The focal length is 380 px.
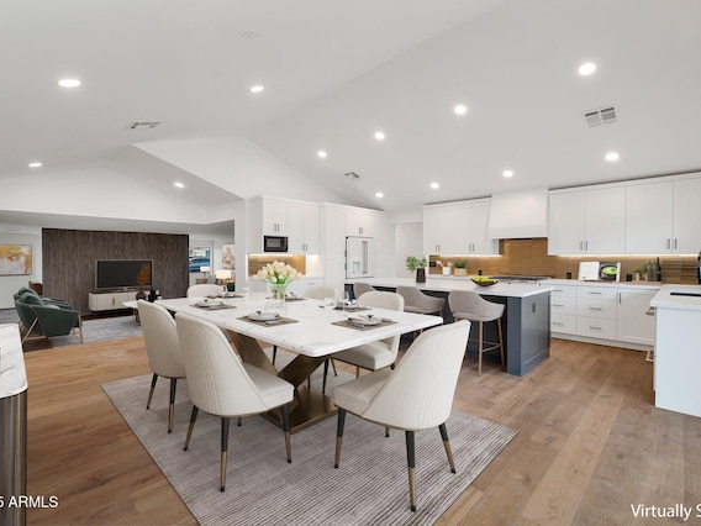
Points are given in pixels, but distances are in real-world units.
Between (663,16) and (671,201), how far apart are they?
2801mm

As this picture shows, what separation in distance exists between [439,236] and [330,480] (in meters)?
5.66

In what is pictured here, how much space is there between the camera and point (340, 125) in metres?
5.37

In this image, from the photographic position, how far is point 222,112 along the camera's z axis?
4438 mm

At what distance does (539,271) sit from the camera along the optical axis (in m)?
6.14

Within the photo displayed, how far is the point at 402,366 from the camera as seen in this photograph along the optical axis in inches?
70.2

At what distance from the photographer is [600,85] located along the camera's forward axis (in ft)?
11.7

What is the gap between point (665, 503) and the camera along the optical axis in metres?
1.81

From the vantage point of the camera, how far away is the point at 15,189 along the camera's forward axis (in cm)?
582

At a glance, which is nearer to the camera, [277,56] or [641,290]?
[277,56]

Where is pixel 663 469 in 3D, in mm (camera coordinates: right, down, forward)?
(1795, 1185, 2088)

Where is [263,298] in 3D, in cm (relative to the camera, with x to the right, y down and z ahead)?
(-85, 35, 372)

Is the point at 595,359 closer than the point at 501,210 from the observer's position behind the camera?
Yes

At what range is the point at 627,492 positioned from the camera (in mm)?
1900

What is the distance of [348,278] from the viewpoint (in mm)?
7561

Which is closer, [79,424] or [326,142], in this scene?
[79,424]

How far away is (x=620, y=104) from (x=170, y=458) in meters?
4.96

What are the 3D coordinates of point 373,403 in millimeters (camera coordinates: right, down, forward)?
(117, 706, 1889)

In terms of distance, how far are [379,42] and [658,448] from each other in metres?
3.71

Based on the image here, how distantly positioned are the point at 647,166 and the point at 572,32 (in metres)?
2.56

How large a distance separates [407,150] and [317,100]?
1527mm

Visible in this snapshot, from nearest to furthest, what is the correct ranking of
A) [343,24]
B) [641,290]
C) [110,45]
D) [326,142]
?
[110,45], [343,24], [641,290], [326,142]

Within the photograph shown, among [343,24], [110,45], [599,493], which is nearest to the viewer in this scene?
[599,493]
